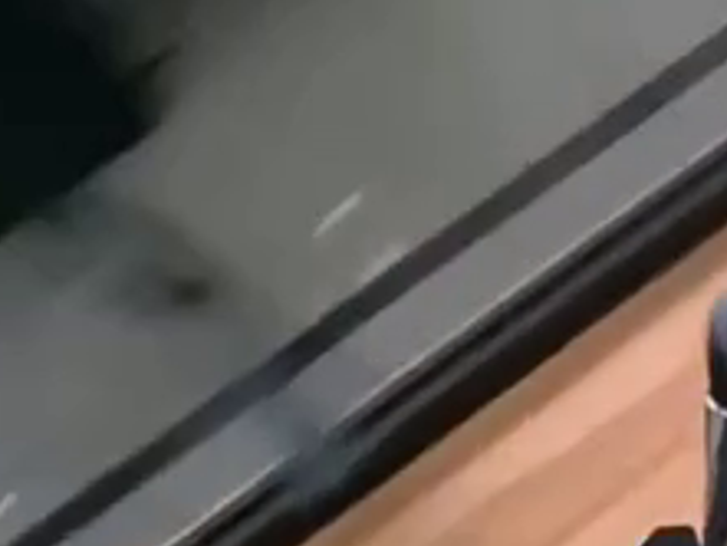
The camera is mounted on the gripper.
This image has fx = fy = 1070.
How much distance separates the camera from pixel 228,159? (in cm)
Close to 215.2 cm.

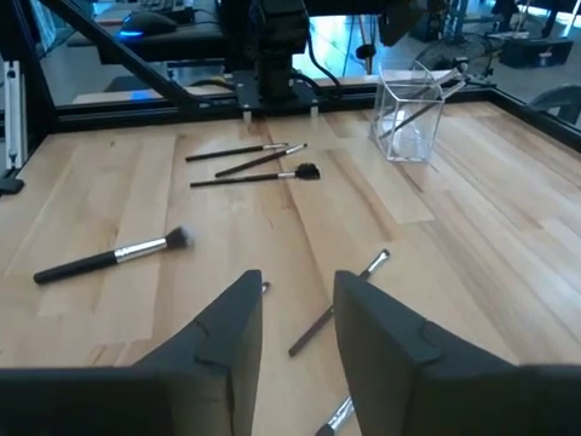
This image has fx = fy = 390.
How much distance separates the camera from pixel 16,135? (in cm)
Close to 49.5 cm.

